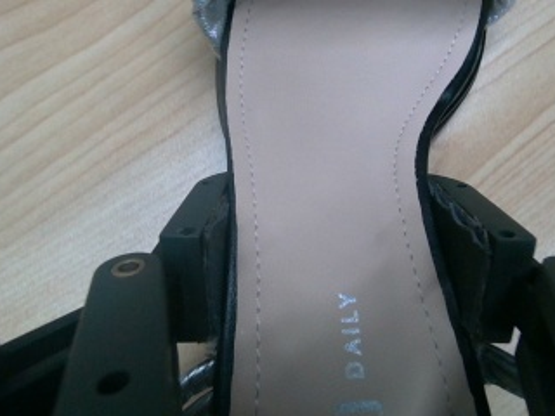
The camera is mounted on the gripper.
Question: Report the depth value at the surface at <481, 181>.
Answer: About 0.119 meters.

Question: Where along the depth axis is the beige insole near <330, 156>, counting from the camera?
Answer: About 0.092 meters.

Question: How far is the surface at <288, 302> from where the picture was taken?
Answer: About 0.080 meters.

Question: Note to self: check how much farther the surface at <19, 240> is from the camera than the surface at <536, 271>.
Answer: About 0.056 meters.

